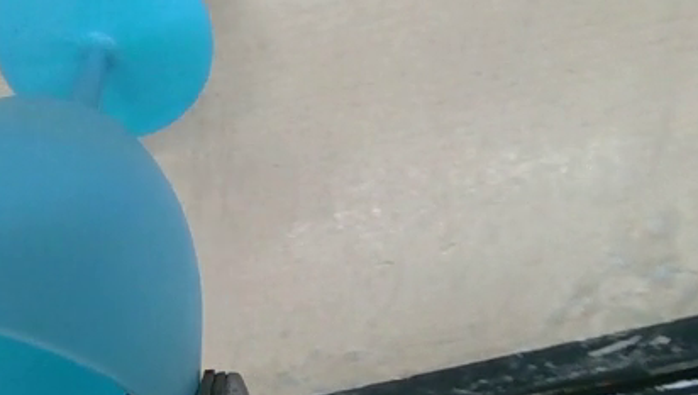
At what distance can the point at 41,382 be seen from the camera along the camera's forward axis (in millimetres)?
144

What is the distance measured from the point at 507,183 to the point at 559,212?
0.03 meters

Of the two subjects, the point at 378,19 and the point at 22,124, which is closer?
the point at 22,124

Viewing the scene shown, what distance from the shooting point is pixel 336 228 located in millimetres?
338

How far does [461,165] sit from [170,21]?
0.15 metres

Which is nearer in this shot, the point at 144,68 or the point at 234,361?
the point at 144,68

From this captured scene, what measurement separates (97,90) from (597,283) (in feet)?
0.86

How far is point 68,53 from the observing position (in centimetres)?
23.6

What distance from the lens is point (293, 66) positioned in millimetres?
313

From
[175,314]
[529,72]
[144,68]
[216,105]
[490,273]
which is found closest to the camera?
[175,314]

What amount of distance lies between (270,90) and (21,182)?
0.20m

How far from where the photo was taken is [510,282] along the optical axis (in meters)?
0.36

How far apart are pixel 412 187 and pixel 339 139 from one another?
0.04 meters

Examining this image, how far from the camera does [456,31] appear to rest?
0.32 meters

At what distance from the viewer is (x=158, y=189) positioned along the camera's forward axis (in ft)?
0.46

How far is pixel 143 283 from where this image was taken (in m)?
0.11

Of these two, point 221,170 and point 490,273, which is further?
point 490,273

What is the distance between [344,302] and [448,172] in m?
0.08

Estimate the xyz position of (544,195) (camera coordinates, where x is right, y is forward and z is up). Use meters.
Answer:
(0.088, 0.353, 0.000)

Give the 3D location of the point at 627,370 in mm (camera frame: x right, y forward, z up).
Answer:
(142, 392, -90)

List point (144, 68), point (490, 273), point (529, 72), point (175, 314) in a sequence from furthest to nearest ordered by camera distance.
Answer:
point (490, 273) → point (529, 72) → point (144, 68) → point (175, 314)

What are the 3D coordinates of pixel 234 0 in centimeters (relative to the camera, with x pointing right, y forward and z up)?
(-4.7, 30.0, 8.0)

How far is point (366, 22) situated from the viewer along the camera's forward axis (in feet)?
1.03
